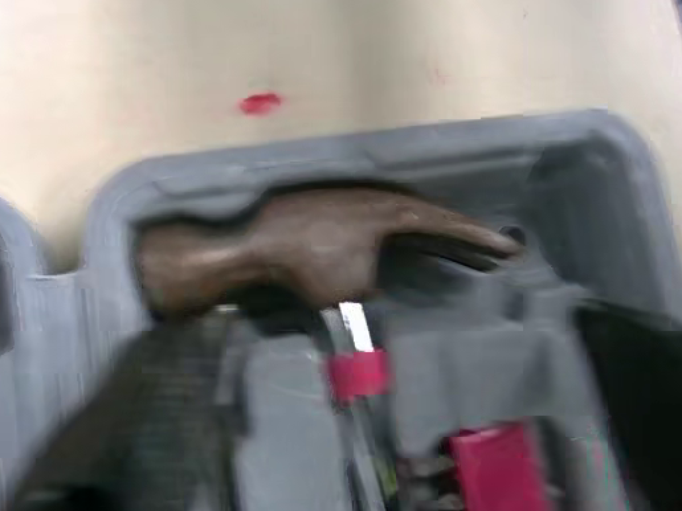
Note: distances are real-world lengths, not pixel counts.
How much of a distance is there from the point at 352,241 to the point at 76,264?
57 mm

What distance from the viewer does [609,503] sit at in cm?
9.9

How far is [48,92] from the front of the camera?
0.373ft

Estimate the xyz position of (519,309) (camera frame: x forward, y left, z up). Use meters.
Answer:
(0.108, -0.038, -0.011)

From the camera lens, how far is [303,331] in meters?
0.102

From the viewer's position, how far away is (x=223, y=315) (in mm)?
100

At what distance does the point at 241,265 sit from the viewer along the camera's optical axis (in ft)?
0.322

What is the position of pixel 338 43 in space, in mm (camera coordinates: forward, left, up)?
(124, 0, 50)

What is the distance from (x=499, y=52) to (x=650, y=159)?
45 millimetres

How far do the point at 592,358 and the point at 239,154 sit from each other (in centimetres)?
7.8

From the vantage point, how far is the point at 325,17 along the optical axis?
0.410ft

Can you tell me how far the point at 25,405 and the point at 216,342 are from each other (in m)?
0.034

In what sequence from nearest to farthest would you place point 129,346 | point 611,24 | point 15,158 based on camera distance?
point 129,346 < point 15,158 < point 611,24

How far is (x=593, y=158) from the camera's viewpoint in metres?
0.110

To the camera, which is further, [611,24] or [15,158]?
[611,24]

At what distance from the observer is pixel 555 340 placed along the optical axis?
0.348 feet

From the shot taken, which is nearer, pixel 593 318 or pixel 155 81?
pixel 593 318

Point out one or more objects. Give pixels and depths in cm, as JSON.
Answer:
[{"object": "hammer", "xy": [315, 248], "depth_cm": 10.0}]
